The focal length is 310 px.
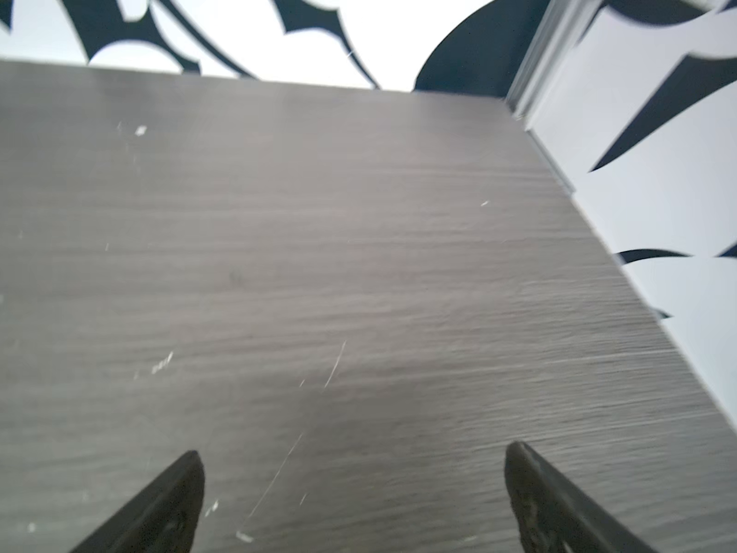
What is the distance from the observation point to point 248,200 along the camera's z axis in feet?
0.78

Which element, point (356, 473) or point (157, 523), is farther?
point (356, 473)

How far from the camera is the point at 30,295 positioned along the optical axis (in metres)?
0.17

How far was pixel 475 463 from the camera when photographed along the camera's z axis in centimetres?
15.8

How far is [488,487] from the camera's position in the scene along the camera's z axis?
0.502 ft

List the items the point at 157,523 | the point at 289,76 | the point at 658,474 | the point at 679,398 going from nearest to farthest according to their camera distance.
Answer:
the point at 157,523 < the point at 658,474 < the point at 679,398 < the point at 289,76

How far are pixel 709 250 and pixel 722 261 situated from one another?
0.01 meters

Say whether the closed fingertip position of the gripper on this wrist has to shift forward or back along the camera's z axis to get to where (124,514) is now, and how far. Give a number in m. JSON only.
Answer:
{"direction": "back", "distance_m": 0.031}

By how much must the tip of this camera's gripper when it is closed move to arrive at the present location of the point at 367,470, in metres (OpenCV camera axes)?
(0.003, 0.037, 0.055)

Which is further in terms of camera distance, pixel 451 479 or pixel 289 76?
pixel 289 76

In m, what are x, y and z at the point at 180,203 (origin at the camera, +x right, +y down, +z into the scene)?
(-0.139, -0.050, 0.224)

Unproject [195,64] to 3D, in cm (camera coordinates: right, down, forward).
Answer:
(-20.2, -23.2, 35.5)

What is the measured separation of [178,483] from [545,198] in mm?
338

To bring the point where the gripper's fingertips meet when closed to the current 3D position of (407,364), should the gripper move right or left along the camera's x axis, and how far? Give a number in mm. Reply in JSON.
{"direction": "right", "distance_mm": 26}

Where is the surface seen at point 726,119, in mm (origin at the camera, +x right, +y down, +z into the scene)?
(286, -118, 258)

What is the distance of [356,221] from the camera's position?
242 mm

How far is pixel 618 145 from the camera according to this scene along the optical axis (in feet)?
1.10

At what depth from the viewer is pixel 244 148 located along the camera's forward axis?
273 mm

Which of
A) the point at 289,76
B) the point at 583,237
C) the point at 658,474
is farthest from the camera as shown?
the point at 289,76

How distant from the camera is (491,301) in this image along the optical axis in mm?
220

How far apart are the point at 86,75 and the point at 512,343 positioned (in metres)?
0.46

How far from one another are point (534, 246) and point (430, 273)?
0.10 metres

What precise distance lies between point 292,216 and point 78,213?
14.3 centimetres

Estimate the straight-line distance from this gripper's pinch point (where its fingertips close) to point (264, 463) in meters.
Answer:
0.07

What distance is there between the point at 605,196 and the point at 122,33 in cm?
55.3

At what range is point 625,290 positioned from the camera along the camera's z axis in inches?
9.89

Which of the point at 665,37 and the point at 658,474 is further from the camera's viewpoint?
the point at 665,37
